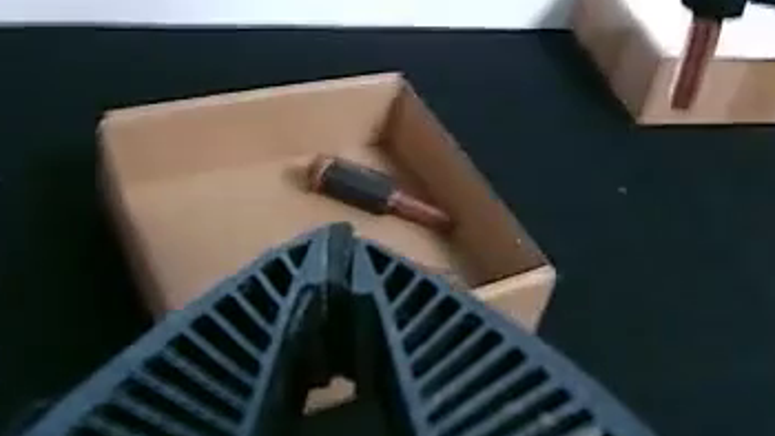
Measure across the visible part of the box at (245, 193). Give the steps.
True size ≈ 18.0 cm
Edge pixels: (105, 189), (501, 201)
Size in pixels = √((501 − 105)² + (201 − 189)²) = 396 px
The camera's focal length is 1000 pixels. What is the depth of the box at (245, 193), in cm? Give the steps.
Distance = focal length × true size ÷ size in pixels = 1000 × 18.0 ÷ 396 = 45.5 cm
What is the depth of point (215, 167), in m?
0.484
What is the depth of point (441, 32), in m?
0.667
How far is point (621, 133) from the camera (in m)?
0.610
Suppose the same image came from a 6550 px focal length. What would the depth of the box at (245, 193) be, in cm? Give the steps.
Distance = focal length × true size ÷ size in pixels = 6550 × 18.0 ÷ 396 = 297.7 cm
